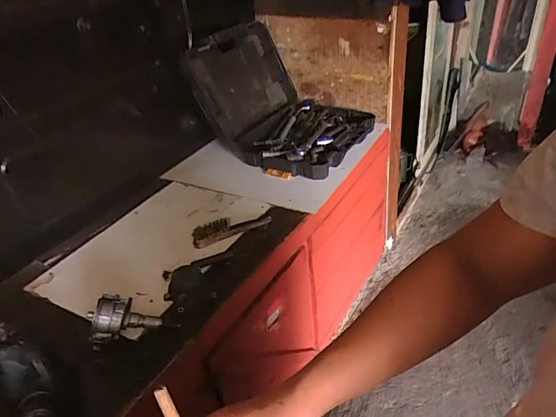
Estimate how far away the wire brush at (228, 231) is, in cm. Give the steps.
Edges: (192, 244), (270, 216)
Actual size across the line of sight ≈ 21.6 cm
Size in the image = sqrt((270 - 192)^2 + (244 - 216)^2) = 83 px
Focal length ≈ 420 px
Distance = focal length * actual size / size in the image = 420 * 21.6 / 83 = 109.3 cm
